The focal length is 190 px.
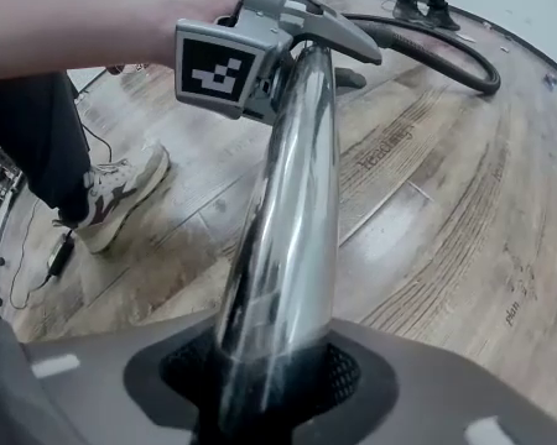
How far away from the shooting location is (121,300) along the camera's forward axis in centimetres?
26.9

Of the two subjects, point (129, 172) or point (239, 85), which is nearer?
point (239, 85)

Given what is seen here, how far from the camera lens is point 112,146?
53.5cm

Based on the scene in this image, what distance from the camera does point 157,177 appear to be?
13.89 inches

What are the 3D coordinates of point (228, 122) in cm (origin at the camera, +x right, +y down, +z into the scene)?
(-11.6, -23.8, 40.9)

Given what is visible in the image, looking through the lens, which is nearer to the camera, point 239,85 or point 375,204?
point 239,85

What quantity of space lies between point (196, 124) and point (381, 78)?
0.512 m

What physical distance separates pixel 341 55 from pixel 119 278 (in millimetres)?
866

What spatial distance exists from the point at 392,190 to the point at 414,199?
0.116ft

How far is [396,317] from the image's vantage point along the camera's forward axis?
20.0 cm

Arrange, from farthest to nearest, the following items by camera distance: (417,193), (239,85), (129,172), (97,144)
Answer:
1. (97,144)
2. (129,172)
3. (417,193)
4. (239,85)

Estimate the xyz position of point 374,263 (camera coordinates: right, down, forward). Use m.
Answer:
(0.126, 0.054, 0.233)

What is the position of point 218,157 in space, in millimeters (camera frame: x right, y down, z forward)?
(-122, -134, 364)

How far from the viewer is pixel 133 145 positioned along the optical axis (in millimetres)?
485

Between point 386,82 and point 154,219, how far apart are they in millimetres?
645

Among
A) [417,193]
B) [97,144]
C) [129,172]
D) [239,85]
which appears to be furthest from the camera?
[97,144]

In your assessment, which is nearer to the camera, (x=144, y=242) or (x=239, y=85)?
(x=239, y=85)

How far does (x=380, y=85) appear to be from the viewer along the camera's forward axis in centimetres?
38.8

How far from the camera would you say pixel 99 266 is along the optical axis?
0.312 metres

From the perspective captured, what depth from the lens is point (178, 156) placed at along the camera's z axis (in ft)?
1.297

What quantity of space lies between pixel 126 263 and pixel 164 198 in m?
0.153

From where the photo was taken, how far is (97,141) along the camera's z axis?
2.021 feet

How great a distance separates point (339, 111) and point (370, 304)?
0.367 meters
